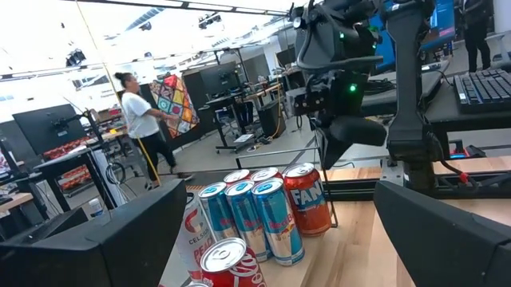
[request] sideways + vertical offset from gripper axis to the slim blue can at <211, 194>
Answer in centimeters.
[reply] To center the slim blue can at <211, 194> on the tool axis, the gripper moves 8.9 cm to the left and 17.4 cm down.
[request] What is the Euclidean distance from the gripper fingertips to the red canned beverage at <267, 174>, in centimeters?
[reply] 35.9 cm from the fingertips.
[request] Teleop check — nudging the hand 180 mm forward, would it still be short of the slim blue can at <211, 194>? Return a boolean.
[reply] True
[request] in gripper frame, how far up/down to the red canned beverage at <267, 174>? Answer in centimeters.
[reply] Move the gripper 15.2 cm down.
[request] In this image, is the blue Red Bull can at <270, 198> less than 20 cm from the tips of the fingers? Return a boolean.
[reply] False
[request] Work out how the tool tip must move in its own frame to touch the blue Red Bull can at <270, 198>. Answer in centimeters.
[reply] Move 0.7 cm to the right, 14.9 cm down and 23.8 cm forward.
